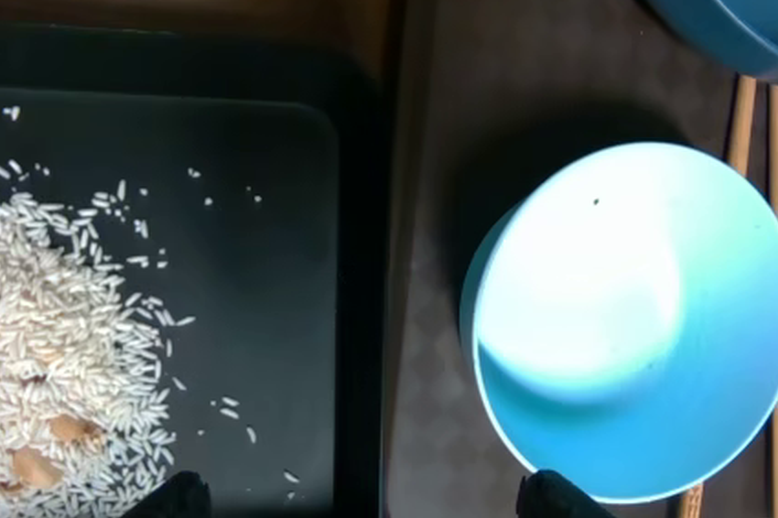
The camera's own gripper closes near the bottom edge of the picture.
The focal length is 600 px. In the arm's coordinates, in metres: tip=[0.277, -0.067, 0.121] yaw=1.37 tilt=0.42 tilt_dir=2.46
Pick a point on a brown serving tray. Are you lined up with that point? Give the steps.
Brown serving tray: at (550, 74)
Where the gripper would land: (288, 355)
Offset right in the picture ≈ 0.100 m
Offset up in the picture ≈ 0.107 m
Picture right, in the arm's axes = (cos(yaw), sin(yaw)) = (cos(1.37), sin(1.37)) = (0.199, 0.980)
Picture up, in the arm's axes = (-sin(yaw), cos(yaw)) = (-0.980, 0.199)
Move = offset right × picture right + offset up × picture up = 0.100 × (0.199, 0.980) + 0.107 × (-0.980, 0.199) = (-0.085, 0.119) m
Goal = tip + move = (0.277, -0.067) + (-0.085, 0.119) = (0.192, 0.052) m
Length of the move = √((-0.085)² + 0.119²) = 0.146 m
Lined up (within 0.02 m)? 0.146 ≥ 0.02, so no
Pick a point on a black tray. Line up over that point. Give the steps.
Black tray: at (147, 105)
Where the gripper would land: (288, 355)
Offset right in the picture ≈ -0.048 m
Offset up in the picture ≈ 0.087 m
Picture right, in the arm's axes = (cos(yaw), sin(yaw)) = (cos(1.37), sin(1.37)) = (0.199, 0.980)
Picture up, in the arm's axes = (-sin(yaw), cos(yaw)) = (-0.980, 0.199)
Move = offset right × picture right + offset up × picture up = -0.048 × (0.199, 0.980) + 0.087 × (-0.980, 0.199) = (-0.095, -0.030) m
Goal = tip + move = (0.277, -0.067) + (-0.095, -0.030) = (0.182, -0.097) m
Length of the move = √((-0.095)² + (-0.030)²) = 0.100 m
Lined up before moving (within 0.02 m)? 0.100 ≥ 0.02, so no
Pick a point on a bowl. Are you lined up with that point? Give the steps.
Bowl: at (632, 302)
Where the gripper would land: (288, 355)
Offset right in the picture ≈ 0.139 m
Offset up in the picture ≈ 0.018 m
Picture right, in the arm's axes = (cos(yaw), sin(yaw)) = (cos(1.37), sin(1.37)) = (0.199, 0.980)
Picture up, in the arm's axes = (-sin(yaw), cos(yaw)) = (-0.980, 0.199)
Move = offset right × picture right + offset up × picture up = 0.139 × (0.199, 0.980) + 0.018 × (-0.980, 0.199) = (0.010, 0.140) m
Goal = tip + move = (0.277, -0.067) + (0.010, 0.140) = (0.287, 0.073) m
Length of the move = √(0.010² + 0.140²) = 0.140 m
Lined up (within 0.02 m)? 0.140 ≥ 0.02, so no
